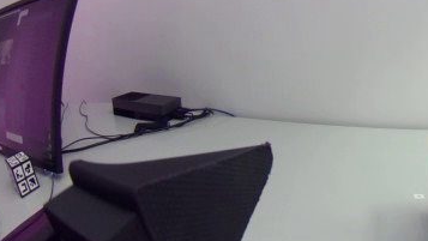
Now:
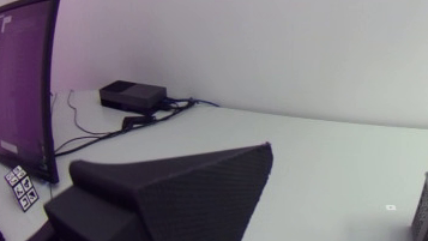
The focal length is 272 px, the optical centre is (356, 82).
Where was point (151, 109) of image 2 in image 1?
[165, 117]
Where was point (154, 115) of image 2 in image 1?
[167, 122]
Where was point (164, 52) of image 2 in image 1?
[179, 63]
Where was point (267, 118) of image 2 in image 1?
[284, 125]
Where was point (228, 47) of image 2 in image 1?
[244, 55]
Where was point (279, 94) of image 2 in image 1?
[296, 101]
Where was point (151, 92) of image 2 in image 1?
[165, 100]
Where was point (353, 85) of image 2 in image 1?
[369, 89]
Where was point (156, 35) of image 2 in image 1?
[171, 46]
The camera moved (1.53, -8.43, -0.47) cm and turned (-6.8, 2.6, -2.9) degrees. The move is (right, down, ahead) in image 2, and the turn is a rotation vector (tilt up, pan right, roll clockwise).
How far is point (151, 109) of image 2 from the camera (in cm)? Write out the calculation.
In image 1: (165, 117)
Lens distortion: too large to triangulate
Depth ≈ 64.0 cm
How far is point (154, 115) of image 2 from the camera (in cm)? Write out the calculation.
In image 1: (167, 122)
Lens distortion: too large to triangulate
Depth ≈ 63.8 cm
